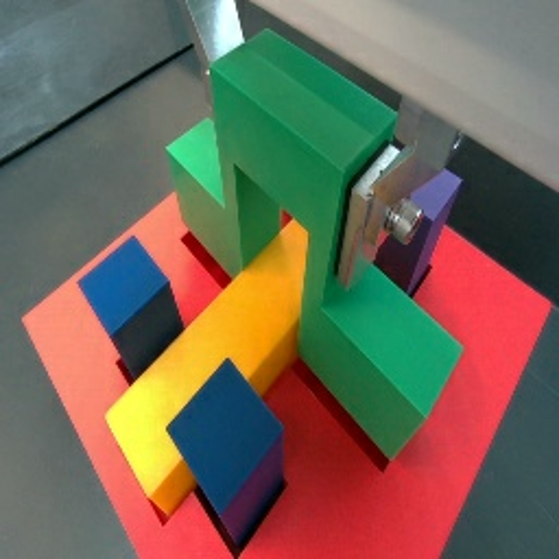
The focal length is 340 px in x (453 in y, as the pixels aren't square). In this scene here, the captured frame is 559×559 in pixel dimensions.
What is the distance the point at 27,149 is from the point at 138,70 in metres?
0.144

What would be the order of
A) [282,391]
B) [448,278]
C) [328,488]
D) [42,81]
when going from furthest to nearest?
1. [42,81]
2. [448,278]
3. [282,391]
4. [328,488]

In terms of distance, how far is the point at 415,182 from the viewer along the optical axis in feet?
0.331

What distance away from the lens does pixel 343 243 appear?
120 mm

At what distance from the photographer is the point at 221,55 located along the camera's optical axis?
13.5cm

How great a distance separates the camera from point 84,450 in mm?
223

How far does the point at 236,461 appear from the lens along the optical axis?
11.3 cm

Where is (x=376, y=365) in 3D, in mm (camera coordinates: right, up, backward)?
(40, -25, -132)

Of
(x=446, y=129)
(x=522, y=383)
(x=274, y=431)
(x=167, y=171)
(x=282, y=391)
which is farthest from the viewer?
(x=167, y=171)

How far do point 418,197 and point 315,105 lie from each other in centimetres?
8.0

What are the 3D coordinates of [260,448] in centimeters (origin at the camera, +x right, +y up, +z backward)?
(-0.4, -4.3, -11.5)

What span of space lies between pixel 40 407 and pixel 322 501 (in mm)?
203

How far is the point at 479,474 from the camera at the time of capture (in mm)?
211

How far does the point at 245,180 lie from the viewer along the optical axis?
153 mm

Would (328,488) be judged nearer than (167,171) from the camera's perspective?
Yes

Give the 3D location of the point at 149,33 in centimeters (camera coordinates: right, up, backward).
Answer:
(-15.6, 23.3, -42.7)

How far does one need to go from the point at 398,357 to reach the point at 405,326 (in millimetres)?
12

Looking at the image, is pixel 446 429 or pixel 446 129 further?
pixel 446 429

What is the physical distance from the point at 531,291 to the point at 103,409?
253 millimetres

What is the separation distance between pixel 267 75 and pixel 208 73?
0.029 metres

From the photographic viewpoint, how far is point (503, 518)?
200 millimetres

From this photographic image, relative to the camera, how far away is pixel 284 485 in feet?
0.549

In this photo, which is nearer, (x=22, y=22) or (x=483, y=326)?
(x=483, y=326)
